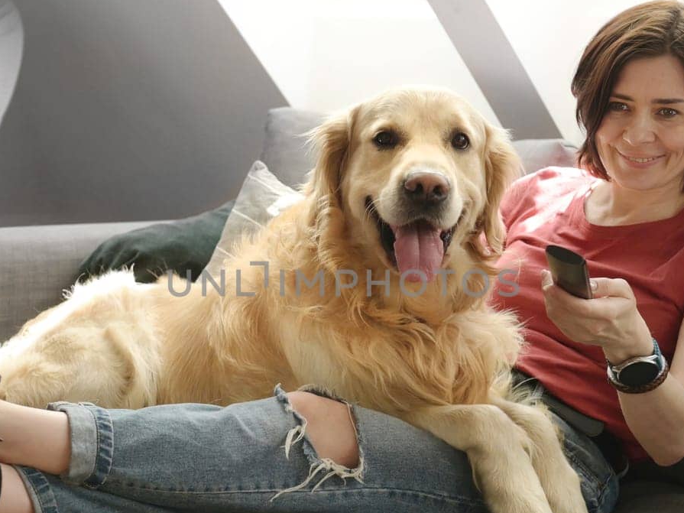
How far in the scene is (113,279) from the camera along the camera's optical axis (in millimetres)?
2087

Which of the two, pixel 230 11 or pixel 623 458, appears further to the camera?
pixel 230 11

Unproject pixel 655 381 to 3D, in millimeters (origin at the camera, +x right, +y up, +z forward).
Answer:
(437, -175, 1500)

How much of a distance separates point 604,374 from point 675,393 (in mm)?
221

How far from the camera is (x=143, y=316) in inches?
78.0

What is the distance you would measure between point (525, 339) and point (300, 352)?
0.40 meters

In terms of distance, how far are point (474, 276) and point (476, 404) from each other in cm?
24

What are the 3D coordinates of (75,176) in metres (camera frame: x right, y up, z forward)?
(-1.17, 0.35, 4.74)

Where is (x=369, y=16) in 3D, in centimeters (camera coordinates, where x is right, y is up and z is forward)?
(8, 73, 330)

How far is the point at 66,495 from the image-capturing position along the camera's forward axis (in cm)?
140

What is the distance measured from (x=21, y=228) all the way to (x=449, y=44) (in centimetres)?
130

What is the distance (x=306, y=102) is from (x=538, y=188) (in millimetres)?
1518

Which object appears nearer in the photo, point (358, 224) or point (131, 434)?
point (131, 434)

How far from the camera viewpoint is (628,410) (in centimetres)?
155

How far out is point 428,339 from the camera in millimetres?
1738

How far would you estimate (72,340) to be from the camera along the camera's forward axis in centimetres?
188

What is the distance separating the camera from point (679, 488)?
1797 millimetres

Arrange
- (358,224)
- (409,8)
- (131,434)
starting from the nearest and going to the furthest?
(131,434)
(358,224)
(409,8)

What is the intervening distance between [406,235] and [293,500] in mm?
445

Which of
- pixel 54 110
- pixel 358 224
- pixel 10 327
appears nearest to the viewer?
pixel 358 224

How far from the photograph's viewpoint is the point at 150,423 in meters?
1.46

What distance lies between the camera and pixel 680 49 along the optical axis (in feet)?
5.71

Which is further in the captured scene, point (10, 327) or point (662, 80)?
point (10, 327)
